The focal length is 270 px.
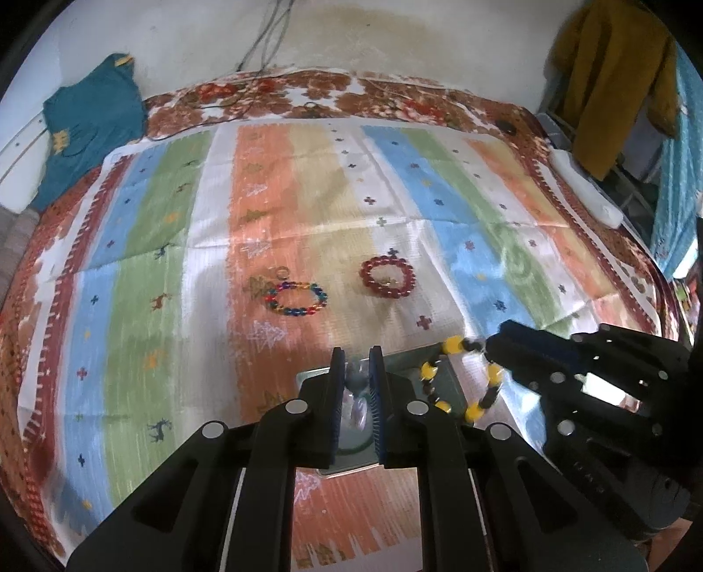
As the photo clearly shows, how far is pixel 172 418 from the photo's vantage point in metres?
0.21

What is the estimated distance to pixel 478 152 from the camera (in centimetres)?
68.0

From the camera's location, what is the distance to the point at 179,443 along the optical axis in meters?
0.20

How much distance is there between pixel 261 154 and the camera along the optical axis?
1.598ft

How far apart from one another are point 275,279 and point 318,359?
11.9 cm

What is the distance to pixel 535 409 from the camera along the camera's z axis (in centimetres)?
27.4

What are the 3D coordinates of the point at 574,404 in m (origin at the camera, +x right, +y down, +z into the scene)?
(0.093, 0.049, 0.076)

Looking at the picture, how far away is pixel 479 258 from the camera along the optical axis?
1.356ft

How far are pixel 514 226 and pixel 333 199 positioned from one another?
1.248 feet

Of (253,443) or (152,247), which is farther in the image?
(152,247)

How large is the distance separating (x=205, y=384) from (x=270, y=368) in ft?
0.24

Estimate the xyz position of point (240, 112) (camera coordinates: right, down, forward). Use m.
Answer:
(-0.315, -0.490, 0.602)

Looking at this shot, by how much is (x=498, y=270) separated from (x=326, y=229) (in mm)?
290

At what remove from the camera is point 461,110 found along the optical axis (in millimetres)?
787

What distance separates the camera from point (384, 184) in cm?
47.8

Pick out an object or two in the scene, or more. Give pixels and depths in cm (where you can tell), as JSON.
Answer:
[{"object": "yellow-and-black bracelet", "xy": [458, 383]}, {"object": "striped cloth", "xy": [308, 198], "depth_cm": 42.9}]

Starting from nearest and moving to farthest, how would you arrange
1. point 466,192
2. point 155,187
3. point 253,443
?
point 253,443 < point 155,187 < point 466,192

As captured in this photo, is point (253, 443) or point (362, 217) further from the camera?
point (362, 217)
